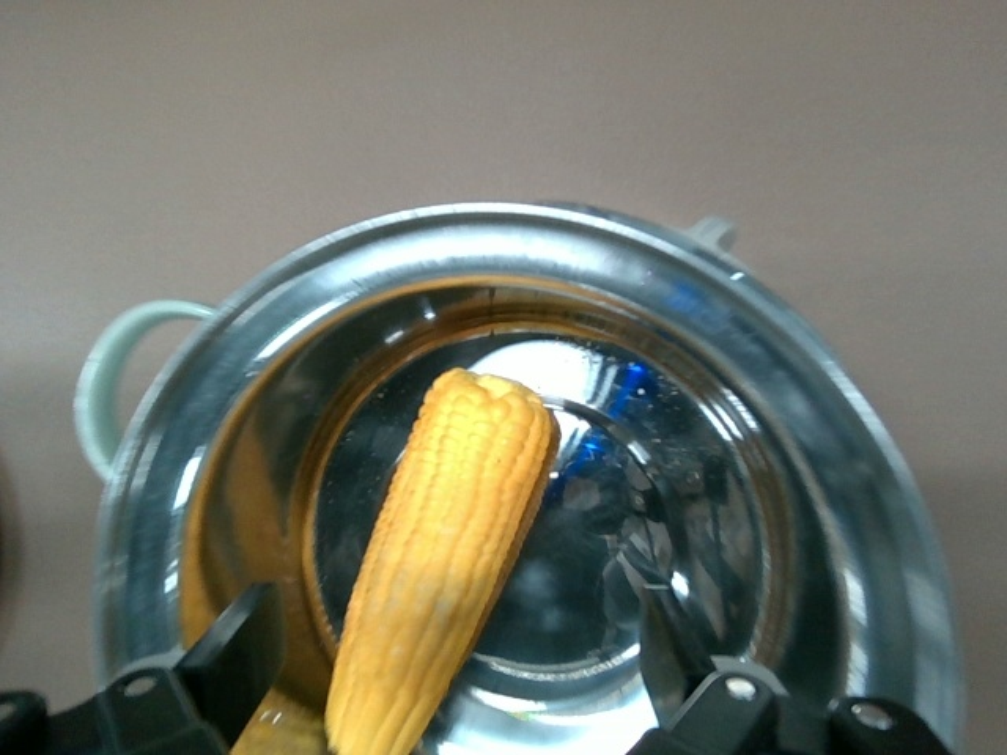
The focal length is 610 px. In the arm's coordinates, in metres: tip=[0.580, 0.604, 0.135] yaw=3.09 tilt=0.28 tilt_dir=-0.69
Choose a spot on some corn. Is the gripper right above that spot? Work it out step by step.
Corn: at (450, 537)
Spot straight below the gripper: (494, 571)
Gap right in the image ~ -0.013 m
Gap up in the image ~ 0.012 m
Image right, in the arm's axes = (cos(yaw), sin(yaw)) = (cos(3.09), sin(3.09)) = (-0.999, 0.052)
Image up, in the arm's axes = (-sin(yaw), cos(yaw)) = (-0.052, -0.999)
Move = gap right * image right + gap up * image up = -0.013 * (-0.999, 0.052) + 0.012 * (-0.052, -0.999) = (0.012, -0.013) m
New position = tip + move = (0.580, 0.604) + (0.012, -0.013) = (0.592, 0.591) m
Length of the move = sqrt(0.012**2 + (-0.013)**2) = 0.018 m
Lined up (within 0.02 m)? 0.018 < 0.02, so yes
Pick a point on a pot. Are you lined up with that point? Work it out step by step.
Pot: at (520, 227)
Spot straight below the gripper: (494, 571)
Gap right in the image ~ 0.016 m
Gap up in the image ~ 0.101 m
Image right, in the arm's axes = (cos(yaw), sin(yaw)) = (cos(3.09), sin(3.09)) = (-0.999, 0.052)
Image up, in the arm's axes = (-sin(yaw), cos(yaw)) = (-0.052, -0.999)
Move = gap right * image right + gap up * image up = 0.016 * (-0.999, 0.052) + 0.101 * (-0.052, -0.999) = (-0.021, -0.100) m
New position = tip + move = (0.580, 0.604) + (-0.021, -0.100) = (0.559, 0.504) m
Length of the move = sqrt((-0.021)**2 + (-0.100)**2) = 0.102 m
Lined up (within 0.02 m)? 0.102 >= 0.02, so no
